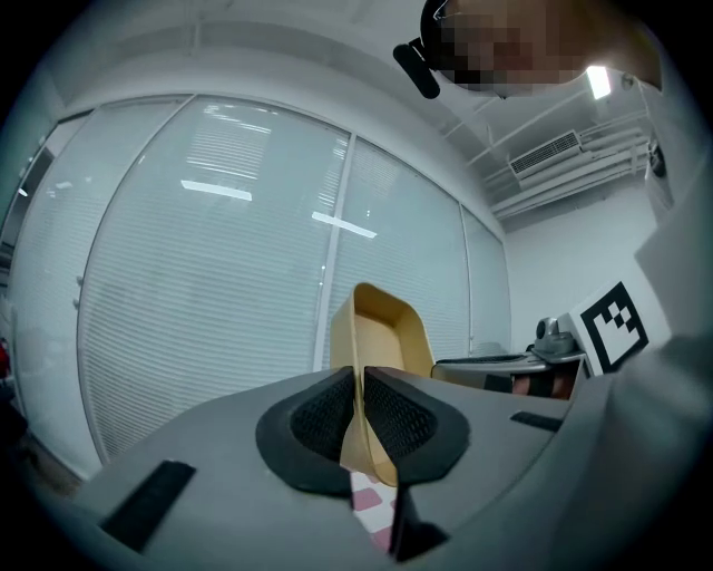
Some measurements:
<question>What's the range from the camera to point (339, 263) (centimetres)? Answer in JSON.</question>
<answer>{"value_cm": 69.0}</answer>
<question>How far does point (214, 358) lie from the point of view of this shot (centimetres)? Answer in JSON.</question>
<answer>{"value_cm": 43.1}</answer>
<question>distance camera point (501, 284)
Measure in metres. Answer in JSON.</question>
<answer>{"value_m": 1.461}</answer>
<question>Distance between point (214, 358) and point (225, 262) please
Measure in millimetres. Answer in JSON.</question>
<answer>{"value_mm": 326}</answer>
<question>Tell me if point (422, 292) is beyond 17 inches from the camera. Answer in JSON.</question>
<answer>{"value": true}</answer>
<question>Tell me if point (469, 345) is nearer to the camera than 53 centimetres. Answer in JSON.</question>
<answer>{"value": false}</answer>
